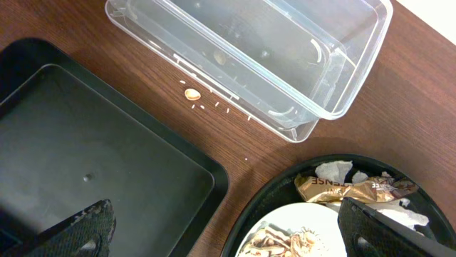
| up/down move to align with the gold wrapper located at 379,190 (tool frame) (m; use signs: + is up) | -0.119 |
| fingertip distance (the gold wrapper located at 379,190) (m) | 0.266 |
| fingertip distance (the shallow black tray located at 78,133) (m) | 0.245 |
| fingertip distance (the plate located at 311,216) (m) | 0.227 |
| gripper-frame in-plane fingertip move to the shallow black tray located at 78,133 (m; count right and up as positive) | -0.174, -0.049 |
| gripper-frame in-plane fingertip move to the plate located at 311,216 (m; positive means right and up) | 0.102, -0.150 |
